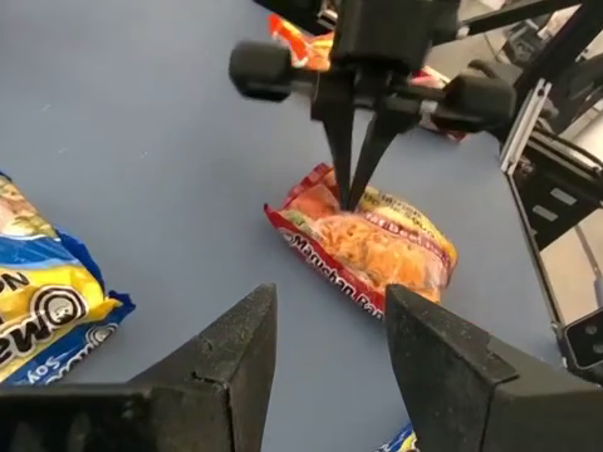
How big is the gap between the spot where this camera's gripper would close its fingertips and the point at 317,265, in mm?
162

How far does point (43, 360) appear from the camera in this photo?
0.160 m

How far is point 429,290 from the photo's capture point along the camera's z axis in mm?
258

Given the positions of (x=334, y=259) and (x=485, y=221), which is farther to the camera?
(x=485, y=221)

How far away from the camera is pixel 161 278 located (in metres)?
0.225

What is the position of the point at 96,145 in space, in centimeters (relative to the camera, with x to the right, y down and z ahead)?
(-13.8, -5.4, 27.0)

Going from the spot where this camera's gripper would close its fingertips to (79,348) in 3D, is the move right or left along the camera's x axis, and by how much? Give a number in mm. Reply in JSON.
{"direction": "left", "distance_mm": 104}

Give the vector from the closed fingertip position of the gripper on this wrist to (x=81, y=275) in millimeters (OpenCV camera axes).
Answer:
(-105, 2, 67)

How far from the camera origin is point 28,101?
270mm

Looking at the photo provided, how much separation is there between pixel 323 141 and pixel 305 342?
228mm

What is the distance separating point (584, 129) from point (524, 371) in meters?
4.308

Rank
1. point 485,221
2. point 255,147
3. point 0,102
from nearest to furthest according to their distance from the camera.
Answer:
point 0,102
point 255,147
point 485,221

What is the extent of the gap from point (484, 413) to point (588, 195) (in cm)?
76.9

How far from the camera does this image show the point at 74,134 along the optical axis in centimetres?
26.8

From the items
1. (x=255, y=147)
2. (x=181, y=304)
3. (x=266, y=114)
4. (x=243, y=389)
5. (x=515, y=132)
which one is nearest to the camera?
(x=243, y=389)

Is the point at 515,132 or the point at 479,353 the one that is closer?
the point at 479,353

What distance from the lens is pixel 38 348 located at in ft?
0.520

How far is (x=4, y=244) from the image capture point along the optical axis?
16.6 cm

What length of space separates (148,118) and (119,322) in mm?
183

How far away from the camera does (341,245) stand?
26.4cm

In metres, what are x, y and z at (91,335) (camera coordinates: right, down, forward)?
(-0.092, 0.048, 0.175)

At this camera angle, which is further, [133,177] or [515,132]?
[515,132]

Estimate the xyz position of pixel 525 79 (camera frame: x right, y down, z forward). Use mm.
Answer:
(331, -216, 604)

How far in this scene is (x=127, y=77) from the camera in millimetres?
337

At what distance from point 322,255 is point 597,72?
1909mm

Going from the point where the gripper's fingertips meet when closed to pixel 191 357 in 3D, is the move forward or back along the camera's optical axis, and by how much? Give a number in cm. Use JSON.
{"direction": "back", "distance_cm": 4.4}

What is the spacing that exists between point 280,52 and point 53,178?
0.523 ft
